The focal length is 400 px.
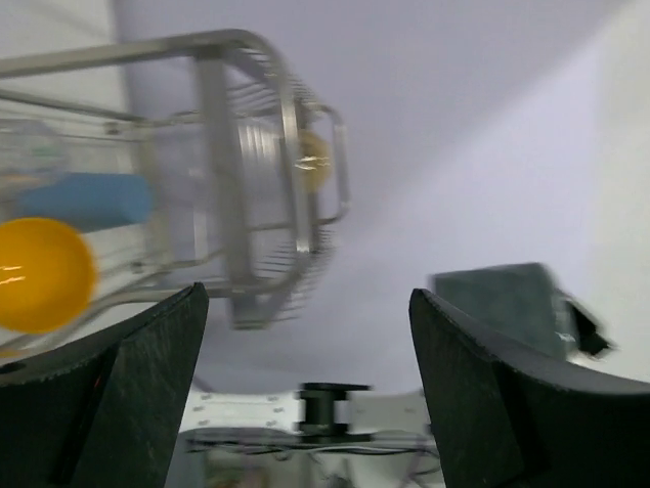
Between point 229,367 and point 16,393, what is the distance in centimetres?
90.6

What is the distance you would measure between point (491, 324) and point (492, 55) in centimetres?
62.7

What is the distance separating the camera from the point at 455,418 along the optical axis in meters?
0.10

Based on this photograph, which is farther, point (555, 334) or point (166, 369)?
point (555, 334)

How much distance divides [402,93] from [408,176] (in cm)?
15.6

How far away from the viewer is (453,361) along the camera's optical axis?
101mm

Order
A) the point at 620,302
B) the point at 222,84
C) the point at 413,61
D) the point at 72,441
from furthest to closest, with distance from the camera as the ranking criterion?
the point at 620,302 > the point at 413,61 > the point at 222,84 > the point at 72,441

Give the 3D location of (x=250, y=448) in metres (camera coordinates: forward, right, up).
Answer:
(0.894, -0.168, -0.461)

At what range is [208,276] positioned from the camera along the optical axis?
2.807ft

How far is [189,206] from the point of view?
0.82 metres

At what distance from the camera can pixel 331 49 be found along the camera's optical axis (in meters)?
0.75

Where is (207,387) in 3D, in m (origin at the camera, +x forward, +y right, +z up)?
(0.927, -0.274, -0.334)

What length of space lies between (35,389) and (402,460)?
36.91 inches

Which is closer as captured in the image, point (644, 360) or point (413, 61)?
point (413, 61)

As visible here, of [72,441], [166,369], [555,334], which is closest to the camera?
[72,441]

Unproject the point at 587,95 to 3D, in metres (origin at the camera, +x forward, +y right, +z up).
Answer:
(0.729, 0.480, 0.272)

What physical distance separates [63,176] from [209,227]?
1.309 ft

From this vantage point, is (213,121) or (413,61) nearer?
(213,121)

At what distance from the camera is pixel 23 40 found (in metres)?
0.55

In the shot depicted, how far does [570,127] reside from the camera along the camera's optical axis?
74.2 cm

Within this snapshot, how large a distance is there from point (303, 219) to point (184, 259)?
24.01 inches

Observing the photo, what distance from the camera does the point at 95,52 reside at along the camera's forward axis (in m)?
0.30

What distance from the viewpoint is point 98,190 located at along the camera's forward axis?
467 mm
